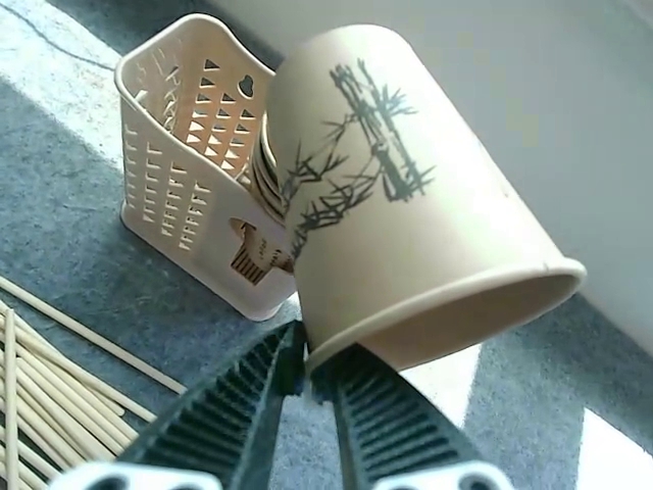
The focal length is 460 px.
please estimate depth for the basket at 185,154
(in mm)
227 mm.
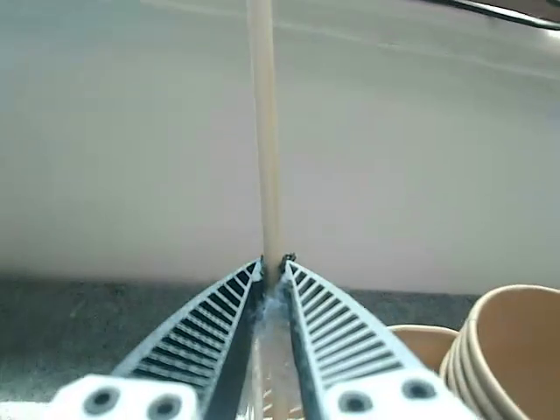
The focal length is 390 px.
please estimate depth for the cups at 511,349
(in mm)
172 mm.
